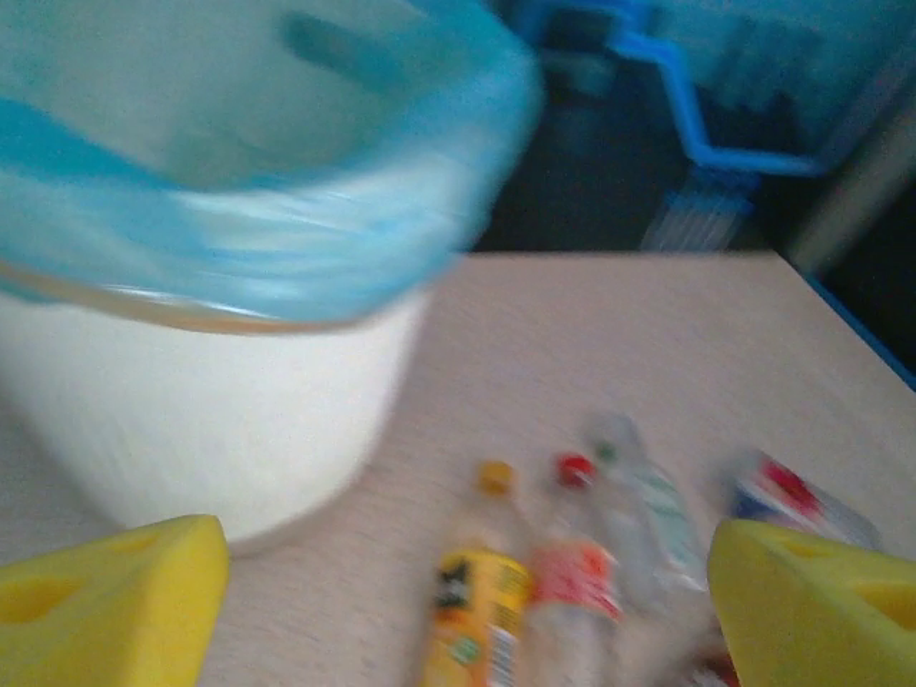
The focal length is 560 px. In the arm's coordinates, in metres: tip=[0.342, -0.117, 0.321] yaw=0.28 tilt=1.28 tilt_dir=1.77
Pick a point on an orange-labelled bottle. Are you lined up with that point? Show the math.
Orange-labelled bottle: pixel (480, 623)
Where the gripper would land if it went straight down: below the picture
Error right in the picture ≈ 0.072 m
Error up in the picture ≈ 0.076 m
Picture right, in the arm's axes = (cos(yaw), sin(yaw)) = (cos(0.28), sin(0.28)) = (0.961, 0.276)
Picture up, in the arm's axes = (-sin(yaw), cos(yaw)) = (-0.276, 0.961)
Move = error right · picture right + error up · picture up = 0.072 · (0.961, 0.276) + 0.076 · (-0.276, 0.961) = (0.048, 0.093) m
Goal = tip + move = (0.342, -0.117) + (0.048, 0.093) = (0.390, -0.024) m
Distance to move = √(0.048² + 0.093²) = 0.105 m
Lined up (within 0.02 m)? 0.105 ≥ 0.02, so no
